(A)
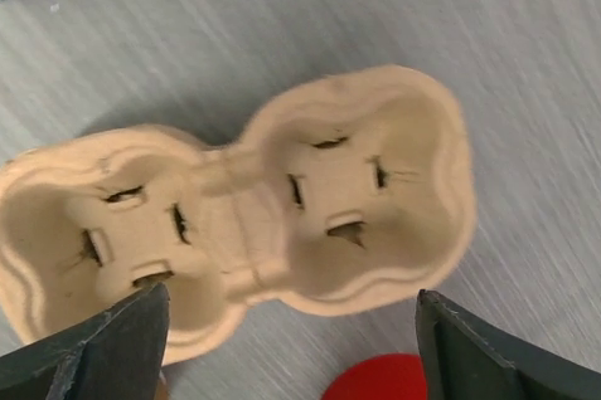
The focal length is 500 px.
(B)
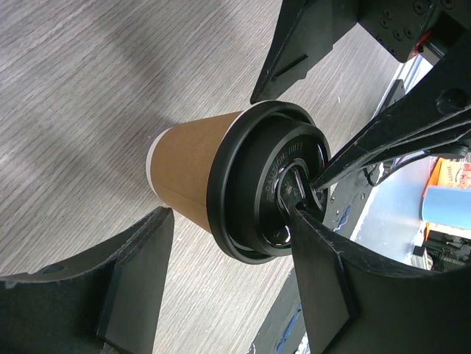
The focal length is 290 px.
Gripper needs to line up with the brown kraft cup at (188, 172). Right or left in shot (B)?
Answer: left
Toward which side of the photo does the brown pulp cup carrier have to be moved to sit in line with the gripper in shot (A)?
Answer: left
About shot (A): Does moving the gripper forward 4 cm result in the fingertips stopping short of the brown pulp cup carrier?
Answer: Yes
